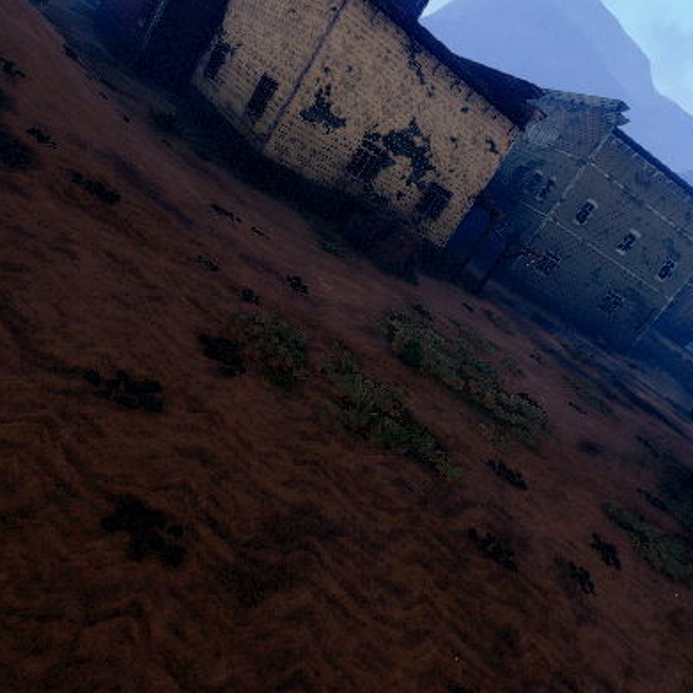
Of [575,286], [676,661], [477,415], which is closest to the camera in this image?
[676,661]

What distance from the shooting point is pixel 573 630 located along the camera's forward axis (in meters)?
7.39

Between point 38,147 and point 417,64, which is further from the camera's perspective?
point 417,64

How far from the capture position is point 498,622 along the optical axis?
6.67 meters

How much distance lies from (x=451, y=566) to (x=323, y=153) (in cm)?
1608

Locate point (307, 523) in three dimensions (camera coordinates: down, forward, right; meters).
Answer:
(1.83, 6.29, -0.40)

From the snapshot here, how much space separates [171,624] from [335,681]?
56.3 inches

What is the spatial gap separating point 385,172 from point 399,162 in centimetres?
70

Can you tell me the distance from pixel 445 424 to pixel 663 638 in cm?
444

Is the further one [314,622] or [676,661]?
[676,661]

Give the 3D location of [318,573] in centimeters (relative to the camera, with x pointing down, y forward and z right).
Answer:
(215, 580, -26)

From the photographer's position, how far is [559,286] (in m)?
36.7

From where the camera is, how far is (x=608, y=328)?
39.0 metres

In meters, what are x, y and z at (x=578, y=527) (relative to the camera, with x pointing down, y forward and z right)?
(3.05, 10.09, 4.02)

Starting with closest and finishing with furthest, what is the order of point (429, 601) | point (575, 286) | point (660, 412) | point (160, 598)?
point (160, 598) < point (429, 601) < point (660, 412) < point (575, 286)

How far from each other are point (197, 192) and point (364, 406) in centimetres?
819

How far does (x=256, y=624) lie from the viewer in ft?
16.2

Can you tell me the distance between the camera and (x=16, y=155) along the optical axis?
959cm

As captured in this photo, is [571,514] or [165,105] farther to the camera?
[165,105]

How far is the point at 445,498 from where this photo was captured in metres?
8.38

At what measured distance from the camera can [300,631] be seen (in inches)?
202

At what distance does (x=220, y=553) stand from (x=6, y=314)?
353 centimetres

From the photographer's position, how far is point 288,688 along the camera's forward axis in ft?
15.3
